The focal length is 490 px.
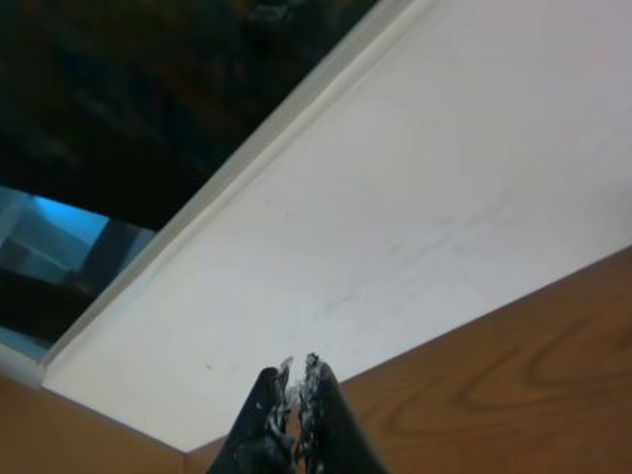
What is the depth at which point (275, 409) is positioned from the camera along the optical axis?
0.076 meters

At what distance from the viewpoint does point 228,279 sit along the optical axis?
0.666 m

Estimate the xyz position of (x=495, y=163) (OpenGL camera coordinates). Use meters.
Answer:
(0.182, 0.075, -0.505)

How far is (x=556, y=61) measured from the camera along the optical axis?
1.427 feet

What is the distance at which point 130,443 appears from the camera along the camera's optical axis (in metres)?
1.015

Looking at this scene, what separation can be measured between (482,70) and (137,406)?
867mm

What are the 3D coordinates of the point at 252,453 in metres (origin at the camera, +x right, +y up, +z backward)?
(-0.008, -0.029, -0.063)

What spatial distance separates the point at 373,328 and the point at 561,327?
0.787ft

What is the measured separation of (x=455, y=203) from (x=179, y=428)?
76.3 centimetres

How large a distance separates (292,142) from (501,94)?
0.205 meters

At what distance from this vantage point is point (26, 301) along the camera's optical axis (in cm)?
89.9

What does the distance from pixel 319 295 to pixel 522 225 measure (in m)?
0.268

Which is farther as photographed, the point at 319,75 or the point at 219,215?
the point at 219,215

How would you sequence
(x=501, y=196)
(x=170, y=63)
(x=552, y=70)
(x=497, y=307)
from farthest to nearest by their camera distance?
(x=170, y=63), (x=497, y=307), (x=501, y=196), (x=552, y=70)

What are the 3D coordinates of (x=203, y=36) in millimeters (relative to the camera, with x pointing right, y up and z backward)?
(-449, 797, -1897)

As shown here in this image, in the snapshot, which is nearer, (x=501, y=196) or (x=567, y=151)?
(x=567, y=151)

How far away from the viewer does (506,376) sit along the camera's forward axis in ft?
1.898

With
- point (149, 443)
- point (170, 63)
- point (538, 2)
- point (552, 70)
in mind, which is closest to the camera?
point (538, 2)

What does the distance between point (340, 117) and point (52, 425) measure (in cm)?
86.7

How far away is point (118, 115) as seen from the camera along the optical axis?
53.31 inches

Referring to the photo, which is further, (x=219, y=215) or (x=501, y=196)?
(x=219, y=215)

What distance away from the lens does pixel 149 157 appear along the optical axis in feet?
4.454

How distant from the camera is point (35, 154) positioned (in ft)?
3.622
